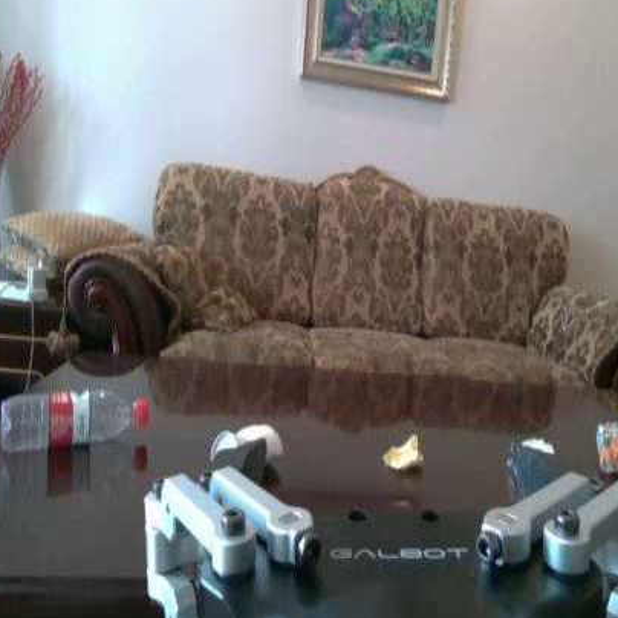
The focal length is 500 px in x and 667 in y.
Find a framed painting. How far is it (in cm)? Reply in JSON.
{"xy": [380, 29], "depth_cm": 262.7}
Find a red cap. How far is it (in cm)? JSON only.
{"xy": [143, 406], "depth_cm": 84.4}
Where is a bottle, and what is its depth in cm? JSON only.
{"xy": [61, 419], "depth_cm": 76.1}
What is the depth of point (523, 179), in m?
2.787
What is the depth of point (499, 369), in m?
1.901
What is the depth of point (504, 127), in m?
2.755
